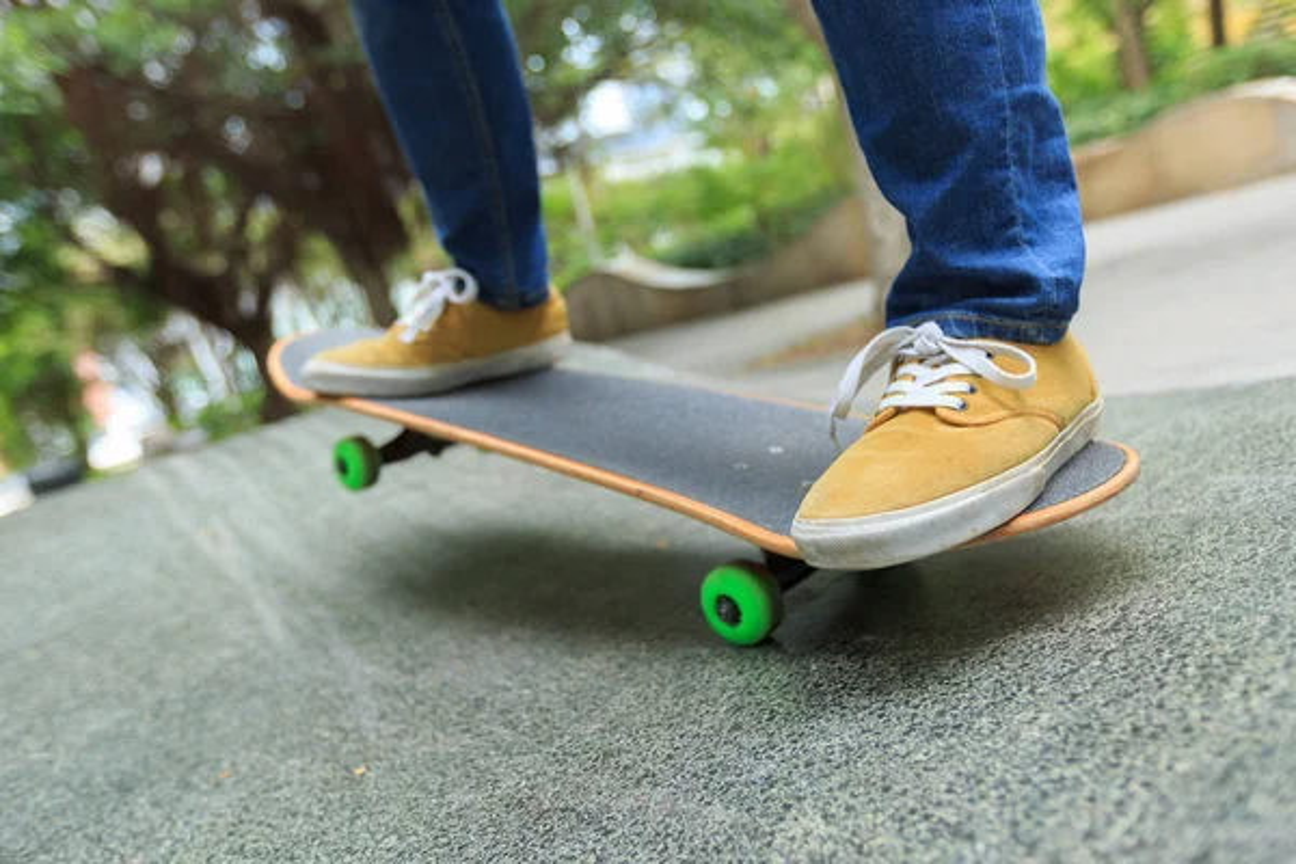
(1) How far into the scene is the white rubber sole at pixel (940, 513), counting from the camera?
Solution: Measured from the camera, the white rubber sole at pixel (940, 513) is 0.644 m away.
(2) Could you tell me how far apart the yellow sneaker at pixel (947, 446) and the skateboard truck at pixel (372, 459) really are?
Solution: The real-world distance between the yellow sneaker at pixel (947, 446) and the skateboard truck at pixel (372, 459) is approximately 0.630 m.
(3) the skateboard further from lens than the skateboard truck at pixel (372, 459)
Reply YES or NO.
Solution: NO.
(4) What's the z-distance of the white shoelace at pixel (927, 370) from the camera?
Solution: Along the camera's viewing axis, the white shoelace at pixel (927, 370) is 0.713 m out.
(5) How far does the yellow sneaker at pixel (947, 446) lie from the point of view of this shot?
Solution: The estimated depth of the yellow sneaker at pixel (947, 446) from the camera is 0.667 m.
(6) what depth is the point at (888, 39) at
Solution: The point at (888, 39) appears at a camera distance of 0.683 m.
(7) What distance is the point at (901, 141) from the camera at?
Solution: The depth at the point at (901, 141) is 0.709 m.
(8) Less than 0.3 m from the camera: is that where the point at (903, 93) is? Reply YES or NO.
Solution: NO.
